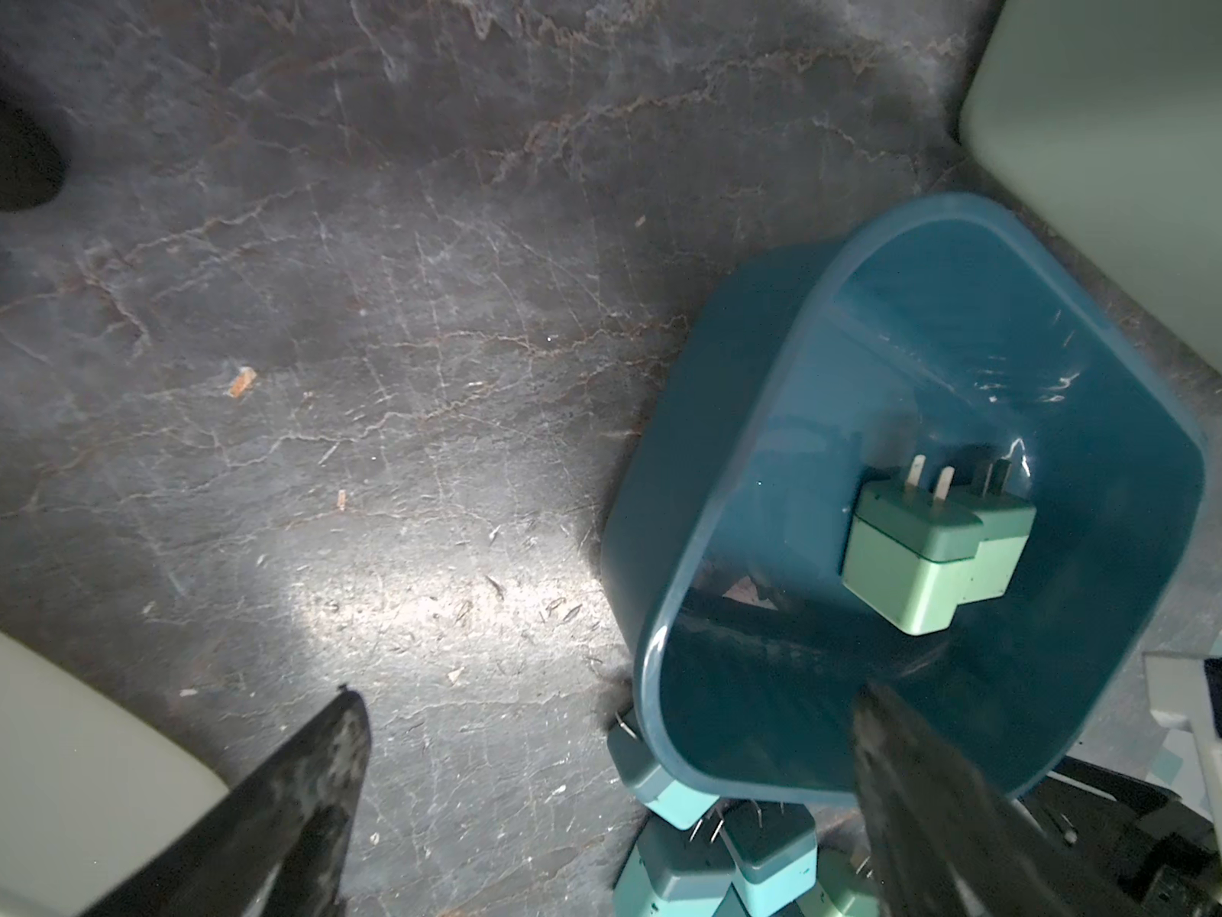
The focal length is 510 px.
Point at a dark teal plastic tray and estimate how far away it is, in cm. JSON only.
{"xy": [919, 335], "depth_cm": 20.3}
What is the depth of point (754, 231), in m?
0.174
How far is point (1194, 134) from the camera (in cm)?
13.3
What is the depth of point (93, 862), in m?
0.103
